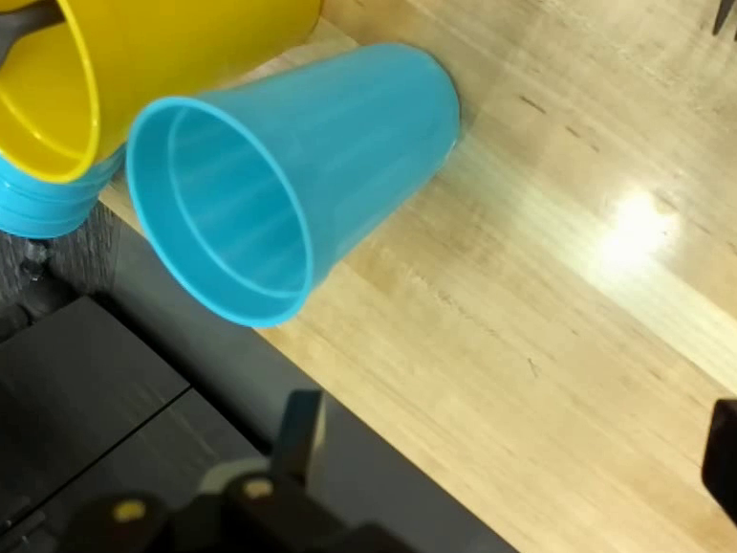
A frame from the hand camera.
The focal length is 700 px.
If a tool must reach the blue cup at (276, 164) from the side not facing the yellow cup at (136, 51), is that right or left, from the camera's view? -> Right.
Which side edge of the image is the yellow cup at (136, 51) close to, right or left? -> Left.
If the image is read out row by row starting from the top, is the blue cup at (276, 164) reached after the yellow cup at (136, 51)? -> Yes.
